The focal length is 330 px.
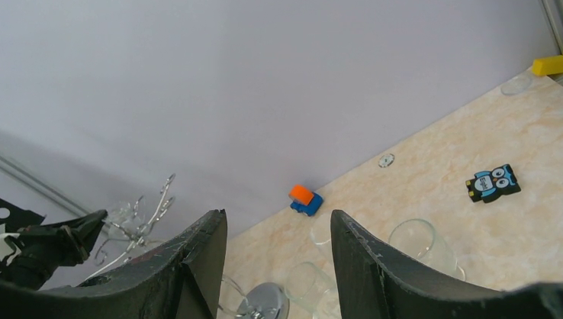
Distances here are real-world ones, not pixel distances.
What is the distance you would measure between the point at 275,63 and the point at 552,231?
0.551 m

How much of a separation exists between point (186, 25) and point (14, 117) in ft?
1.760

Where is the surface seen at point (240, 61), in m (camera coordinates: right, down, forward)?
(-0.086, -0.207, 0.706)

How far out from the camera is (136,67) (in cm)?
73.4

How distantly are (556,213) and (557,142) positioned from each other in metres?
0.134

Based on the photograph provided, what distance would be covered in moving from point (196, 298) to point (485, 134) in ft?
2.205

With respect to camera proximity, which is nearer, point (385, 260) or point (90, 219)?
point (385, 260)

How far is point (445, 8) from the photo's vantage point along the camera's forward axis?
0.612 m

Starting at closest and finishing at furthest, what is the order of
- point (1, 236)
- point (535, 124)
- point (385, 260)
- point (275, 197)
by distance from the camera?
point (385, 260) → point (1, 236) → point (535, 124) → point (275, 197)

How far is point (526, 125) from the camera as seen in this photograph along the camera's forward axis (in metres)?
0.571

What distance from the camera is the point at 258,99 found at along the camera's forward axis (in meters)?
0.754

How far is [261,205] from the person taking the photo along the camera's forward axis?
94.2cm

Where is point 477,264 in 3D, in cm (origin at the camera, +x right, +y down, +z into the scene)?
(28.4, 15.2, 46.7)

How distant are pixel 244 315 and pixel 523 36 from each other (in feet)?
2.607

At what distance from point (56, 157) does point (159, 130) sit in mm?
330

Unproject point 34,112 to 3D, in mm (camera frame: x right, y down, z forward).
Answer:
(-615, -117, 823)

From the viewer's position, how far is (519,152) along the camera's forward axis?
1.792ft

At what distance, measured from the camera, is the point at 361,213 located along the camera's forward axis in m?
0.707

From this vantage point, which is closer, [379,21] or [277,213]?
[379,21]

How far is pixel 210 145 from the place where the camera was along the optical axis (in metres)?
0.839

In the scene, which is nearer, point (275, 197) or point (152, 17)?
point (152, 17)

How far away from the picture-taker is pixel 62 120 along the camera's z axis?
0.831m

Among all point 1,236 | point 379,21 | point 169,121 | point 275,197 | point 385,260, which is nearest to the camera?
point 385,260
